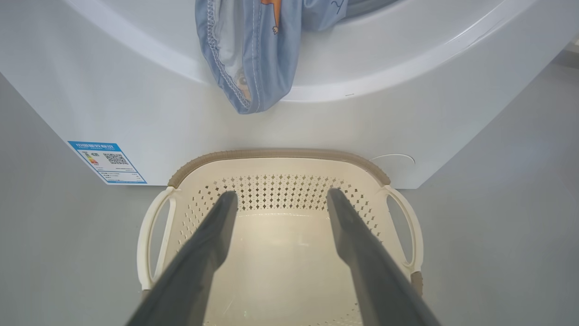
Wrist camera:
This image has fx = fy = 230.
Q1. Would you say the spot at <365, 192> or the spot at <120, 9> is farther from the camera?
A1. spot at <365, 192>

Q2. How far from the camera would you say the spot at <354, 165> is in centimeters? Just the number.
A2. 33.9

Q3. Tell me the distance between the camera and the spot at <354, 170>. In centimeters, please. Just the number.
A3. 34.9

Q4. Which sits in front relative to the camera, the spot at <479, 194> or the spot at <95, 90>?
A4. spot at <95, 90>

